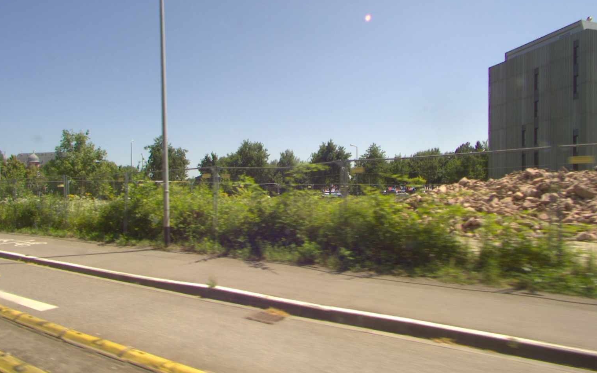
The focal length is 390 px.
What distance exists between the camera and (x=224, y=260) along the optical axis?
821 cm

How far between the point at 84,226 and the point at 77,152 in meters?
13.0

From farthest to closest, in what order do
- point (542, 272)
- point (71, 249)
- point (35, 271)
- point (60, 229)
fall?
point (60, 229) > point (71, 249) > point (35, 271) > point (542, 272)

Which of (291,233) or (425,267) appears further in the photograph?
(291,233)

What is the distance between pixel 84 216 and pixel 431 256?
10.9 meters

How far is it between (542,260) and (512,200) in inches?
367

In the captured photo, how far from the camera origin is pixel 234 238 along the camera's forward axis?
9270mm

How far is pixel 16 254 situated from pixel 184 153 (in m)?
55.3

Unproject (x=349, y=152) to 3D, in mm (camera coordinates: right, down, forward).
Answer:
(9131, -5839, 69962)

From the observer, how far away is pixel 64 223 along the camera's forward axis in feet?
44.0

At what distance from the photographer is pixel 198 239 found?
9.73m

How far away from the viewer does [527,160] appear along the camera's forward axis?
6720 centimetres

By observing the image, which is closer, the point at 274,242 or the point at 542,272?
the point at 542,272

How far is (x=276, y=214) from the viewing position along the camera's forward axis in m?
8.84

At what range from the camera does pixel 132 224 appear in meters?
10.9

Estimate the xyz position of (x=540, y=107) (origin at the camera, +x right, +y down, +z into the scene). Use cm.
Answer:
(3884, -1224, 6494)

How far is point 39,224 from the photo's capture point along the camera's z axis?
13900 mm

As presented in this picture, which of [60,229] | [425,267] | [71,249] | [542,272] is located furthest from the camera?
[60,229]

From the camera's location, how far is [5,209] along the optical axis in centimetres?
1565

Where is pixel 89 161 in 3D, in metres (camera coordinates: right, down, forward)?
(-14.12, -1.64, 25.21)

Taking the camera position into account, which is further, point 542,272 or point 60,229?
point 60,229

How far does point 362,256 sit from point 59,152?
914 inches

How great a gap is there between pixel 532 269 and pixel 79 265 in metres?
8.31
